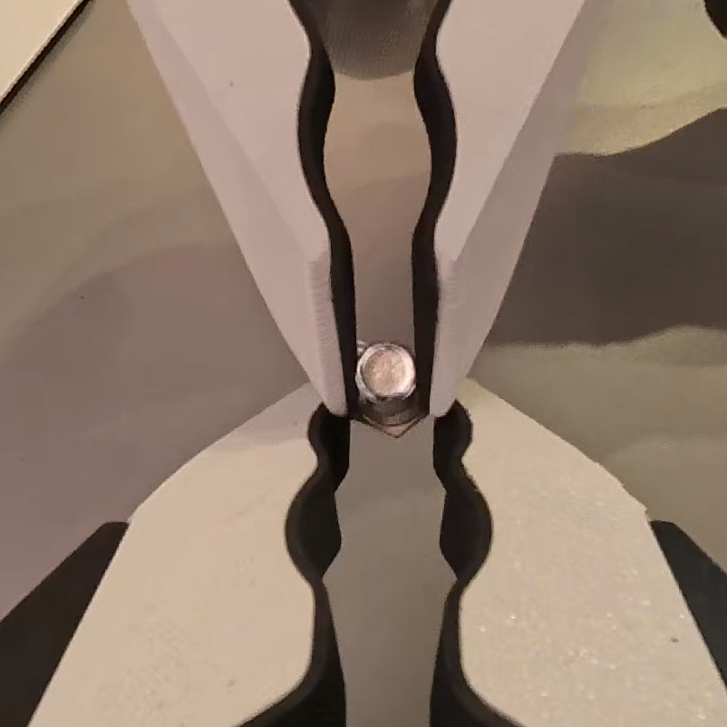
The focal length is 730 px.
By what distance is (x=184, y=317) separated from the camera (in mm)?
227

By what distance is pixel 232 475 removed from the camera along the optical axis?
10.1 cm

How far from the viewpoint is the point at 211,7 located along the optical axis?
10.1 cm

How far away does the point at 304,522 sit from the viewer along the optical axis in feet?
0.308

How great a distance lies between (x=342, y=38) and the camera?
0.172 m

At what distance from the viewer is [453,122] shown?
0.330 ft

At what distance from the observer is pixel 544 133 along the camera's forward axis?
0.340 ft
